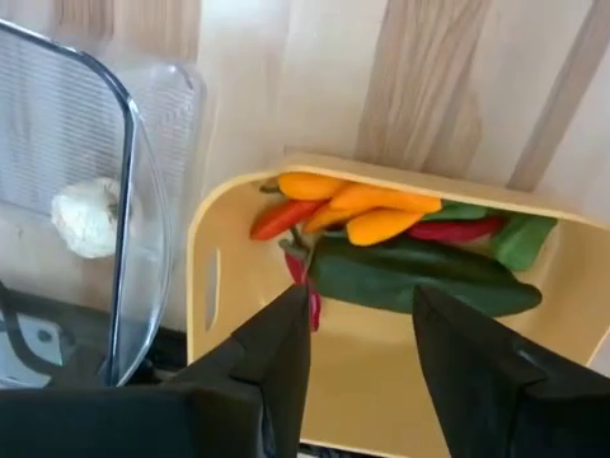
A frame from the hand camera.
### Report the point-to-point distance between the garlic bulb located at 85,216 and the point at 447,361. Use millimeters. A rough figure will do.
200 mm

### distance camera the dark green pepper located at 422,272
Use millimeters. A rough figure will do.
219 mm

### Quick one: depth of the point at 36,131 (millimeters)? A rough figure will do.
244 mm

### I need the actual distance from the point at 356,87 to the dark green pepper located at 422,272, not the on-screen one. Use millimeters. A rough figure will do.
103 mm

